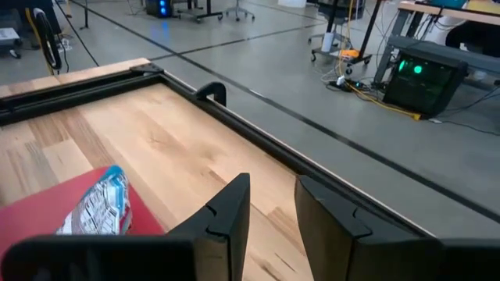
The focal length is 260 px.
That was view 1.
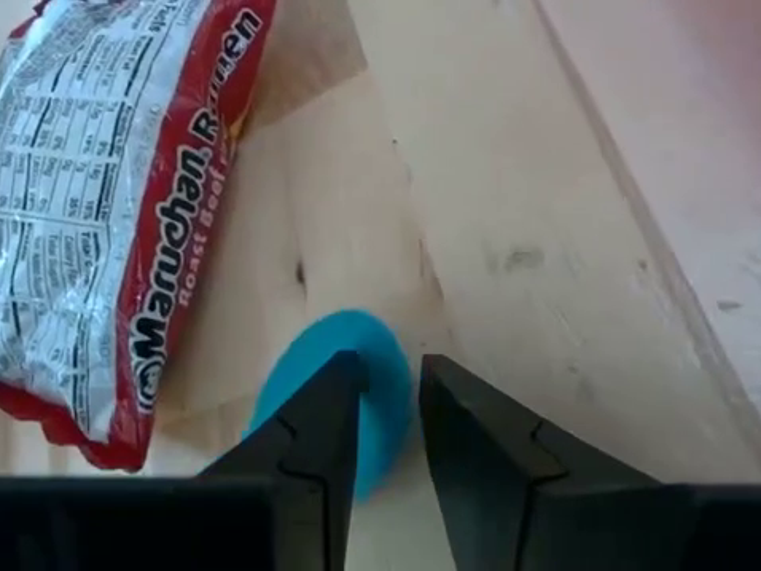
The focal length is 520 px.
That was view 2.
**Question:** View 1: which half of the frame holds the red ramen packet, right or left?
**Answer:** Left

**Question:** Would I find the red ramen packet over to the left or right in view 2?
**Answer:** Left

